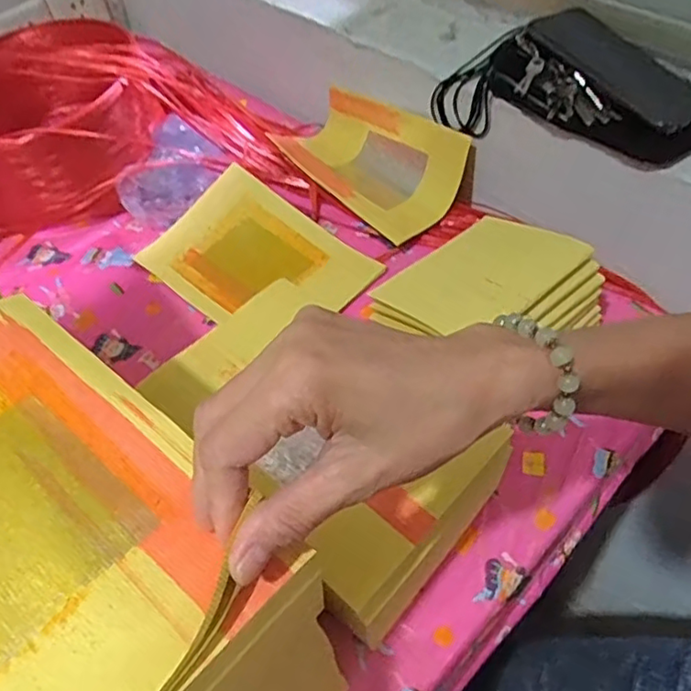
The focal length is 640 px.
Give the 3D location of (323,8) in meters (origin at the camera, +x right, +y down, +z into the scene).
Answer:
(-0.027, -0.411, 0.783)

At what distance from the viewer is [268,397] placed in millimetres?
225

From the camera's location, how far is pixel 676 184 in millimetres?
538

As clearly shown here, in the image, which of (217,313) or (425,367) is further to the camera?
(217,313)

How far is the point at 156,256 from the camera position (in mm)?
715

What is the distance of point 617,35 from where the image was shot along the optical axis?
61.8cm

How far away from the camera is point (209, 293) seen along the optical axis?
678 millimetres

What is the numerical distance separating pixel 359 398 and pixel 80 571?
0.137m

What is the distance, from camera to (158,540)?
0.876 ft

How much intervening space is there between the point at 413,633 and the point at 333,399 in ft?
1.006

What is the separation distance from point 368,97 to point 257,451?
65.9cm

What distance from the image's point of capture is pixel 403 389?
0.230 meters

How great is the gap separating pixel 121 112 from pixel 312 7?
26.7cm

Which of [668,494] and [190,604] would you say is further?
[668,494]

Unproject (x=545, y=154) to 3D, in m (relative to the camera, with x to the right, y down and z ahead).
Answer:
(0.196, -0.187, 0.626)

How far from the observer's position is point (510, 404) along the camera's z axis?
0.250 meters

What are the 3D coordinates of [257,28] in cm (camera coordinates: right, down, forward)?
(-12.0, -42.9, 86.8)

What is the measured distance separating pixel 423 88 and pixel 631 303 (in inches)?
12.71

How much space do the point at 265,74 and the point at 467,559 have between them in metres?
0.737

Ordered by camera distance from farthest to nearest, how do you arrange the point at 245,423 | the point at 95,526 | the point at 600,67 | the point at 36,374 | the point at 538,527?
the point at 600,67, the point at 538,527, the point at 36,374, the point at 95,526, the point at 245,423

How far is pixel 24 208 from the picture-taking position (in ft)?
2.348

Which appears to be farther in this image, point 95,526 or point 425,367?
point 95,526

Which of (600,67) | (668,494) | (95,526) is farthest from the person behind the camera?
(668,494)
